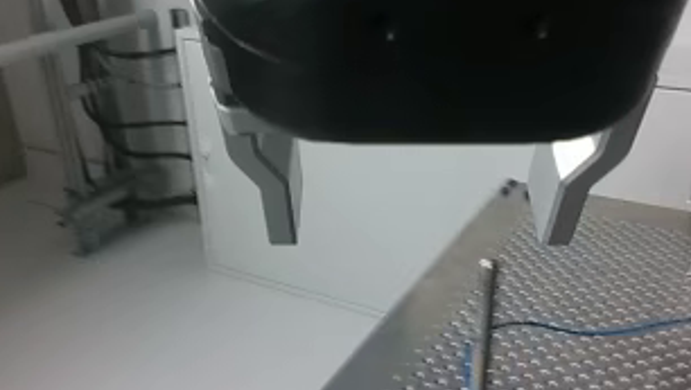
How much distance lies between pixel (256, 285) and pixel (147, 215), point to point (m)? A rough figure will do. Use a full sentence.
Going straight from pixel (256, 285) to pixel (147, 215) covers 0.6 m.

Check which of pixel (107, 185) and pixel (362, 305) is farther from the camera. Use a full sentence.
In this photo, of pixel (107, 185) and pixel (362, 305), the more distant one is pixel (107, 185).

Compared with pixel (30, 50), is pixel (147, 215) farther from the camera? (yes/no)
Yes

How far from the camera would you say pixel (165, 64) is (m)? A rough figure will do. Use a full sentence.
Pixel (165, 64) sits 2.0 m from the camera.

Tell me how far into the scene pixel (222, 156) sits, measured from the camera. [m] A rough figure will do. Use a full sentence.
Pixel (222, 156) has a depth from the camera of 1.8 m.

